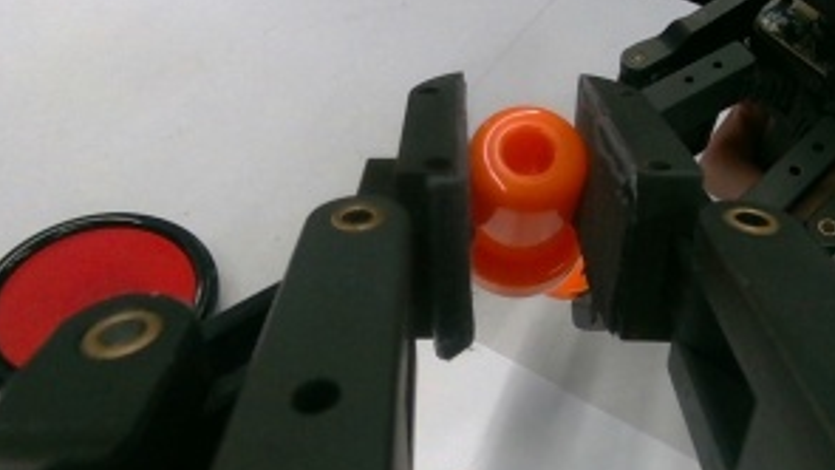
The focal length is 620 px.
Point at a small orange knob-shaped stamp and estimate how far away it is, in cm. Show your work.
Location: (525, 145)
Edges: (527, 109), (527, 293)
Size in the image = 293 - 109 = 184 px
Physical size ~ 3.1 cm
Depth = focal length * physical size / size in the image = 620 * 3.1 / 184 = 10.4 cm
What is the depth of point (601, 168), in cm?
9.4
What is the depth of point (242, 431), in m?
0.05
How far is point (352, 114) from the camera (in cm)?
29.2
